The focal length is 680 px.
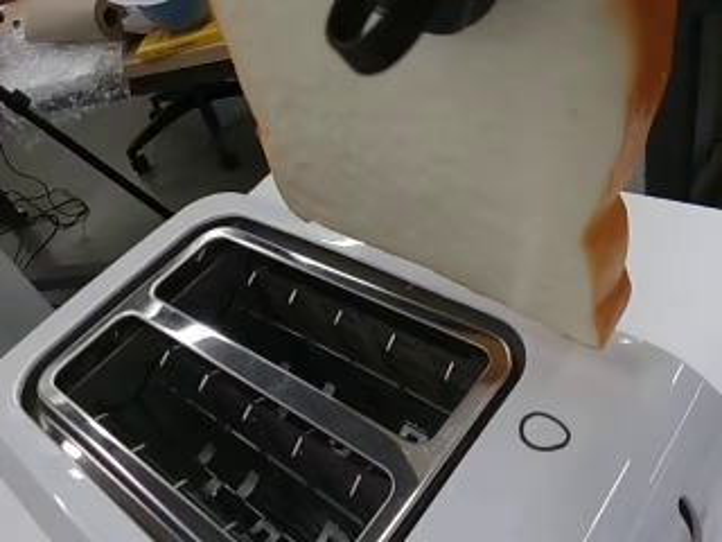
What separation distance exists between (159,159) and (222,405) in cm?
247.9

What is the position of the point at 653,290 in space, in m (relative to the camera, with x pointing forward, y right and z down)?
(0.500, 0.209, 0.014)

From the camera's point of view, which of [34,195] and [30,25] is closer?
[30,25]

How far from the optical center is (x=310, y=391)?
0.214 m

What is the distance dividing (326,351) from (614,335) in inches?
4.60

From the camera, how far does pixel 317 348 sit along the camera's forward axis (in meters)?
0.277

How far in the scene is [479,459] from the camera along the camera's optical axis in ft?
0.589

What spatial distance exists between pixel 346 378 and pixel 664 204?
1.286 feet

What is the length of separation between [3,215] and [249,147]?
102.2 cm

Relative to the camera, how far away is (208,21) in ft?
4.372

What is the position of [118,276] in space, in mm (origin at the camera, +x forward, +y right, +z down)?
(283, -101, 2)

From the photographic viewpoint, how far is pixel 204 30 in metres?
1.295

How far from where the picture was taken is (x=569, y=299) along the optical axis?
0.181 meters

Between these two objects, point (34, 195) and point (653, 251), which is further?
point (34, 195)

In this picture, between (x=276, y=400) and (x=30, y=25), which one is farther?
(x=30, y=25)

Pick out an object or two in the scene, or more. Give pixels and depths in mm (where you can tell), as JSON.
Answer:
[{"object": "bread slice", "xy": [474, 170]}, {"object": "toaster", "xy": [587, 475], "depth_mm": 171}]

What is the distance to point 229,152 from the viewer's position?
245.8 cm

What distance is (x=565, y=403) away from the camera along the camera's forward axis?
185mm
